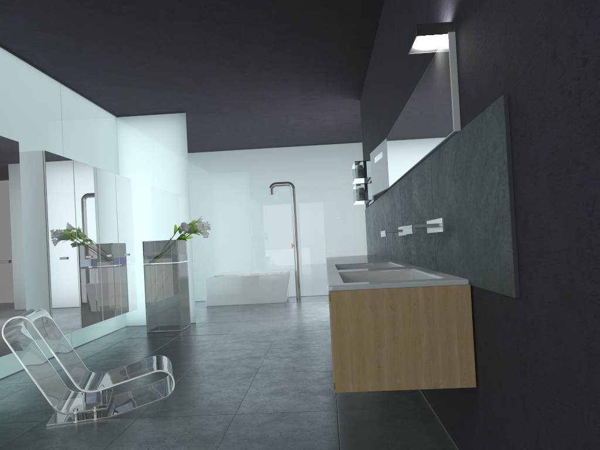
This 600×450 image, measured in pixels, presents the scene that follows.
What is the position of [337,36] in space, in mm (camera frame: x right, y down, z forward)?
(448, -2407, 6261)

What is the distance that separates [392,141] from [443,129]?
2114mm

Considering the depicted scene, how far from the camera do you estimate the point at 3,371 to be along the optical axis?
577cm

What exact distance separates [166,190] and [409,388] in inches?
292

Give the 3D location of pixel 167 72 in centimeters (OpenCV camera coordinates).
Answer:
(-184, -227, 722)

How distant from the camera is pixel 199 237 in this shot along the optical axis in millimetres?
13147

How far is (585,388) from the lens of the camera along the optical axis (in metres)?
1.54

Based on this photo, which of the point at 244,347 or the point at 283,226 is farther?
the point at 283,226

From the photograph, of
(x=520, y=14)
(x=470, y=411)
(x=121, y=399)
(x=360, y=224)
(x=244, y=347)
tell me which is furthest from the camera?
(x=360, y=224)

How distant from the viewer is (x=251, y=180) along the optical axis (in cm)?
1310

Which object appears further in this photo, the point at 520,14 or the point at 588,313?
the point at 520,14

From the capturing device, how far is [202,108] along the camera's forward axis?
911cm

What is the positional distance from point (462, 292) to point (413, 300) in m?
0.26

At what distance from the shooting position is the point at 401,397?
4.30m

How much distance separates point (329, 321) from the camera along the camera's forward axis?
28.3 ft

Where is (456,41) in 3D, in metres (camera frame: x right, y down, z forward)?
(0.83, -1.03, 2.75)

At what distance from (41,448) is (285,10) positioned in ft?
15.1

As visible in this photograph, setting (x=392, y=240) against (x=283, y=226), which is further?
(x=283, y=226)

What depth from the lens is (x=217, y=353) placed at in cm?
650

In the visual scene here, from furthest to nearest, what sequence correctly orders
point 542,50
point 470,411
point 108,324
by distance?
point 108,324 → point 470,411 → point 542,50

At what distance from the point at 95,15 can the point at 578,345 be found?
5483 millimetres

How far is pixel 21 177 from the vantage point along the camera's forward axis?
612cm

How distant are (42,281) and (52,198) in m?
0.99
